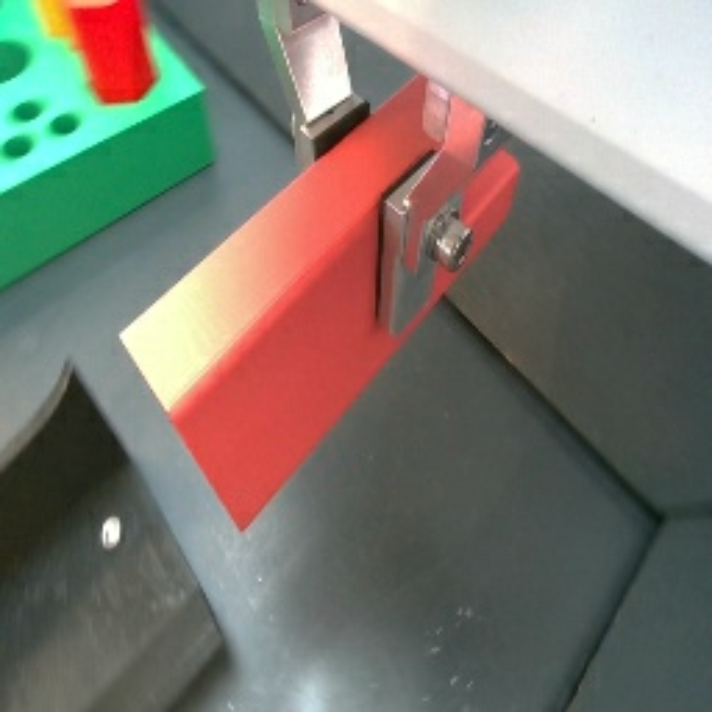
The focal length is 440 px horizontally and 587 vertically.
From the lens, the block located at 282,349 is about 11.5cm away.
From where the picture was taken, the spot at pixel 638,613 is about 21.0cm away.
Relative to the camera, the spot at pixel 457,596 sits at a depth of 22.5cm.
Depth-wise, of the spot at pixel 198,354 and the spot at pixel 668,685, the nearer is the spot at pixel 198,354.
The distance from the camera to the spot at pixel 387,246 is 12.6cm.
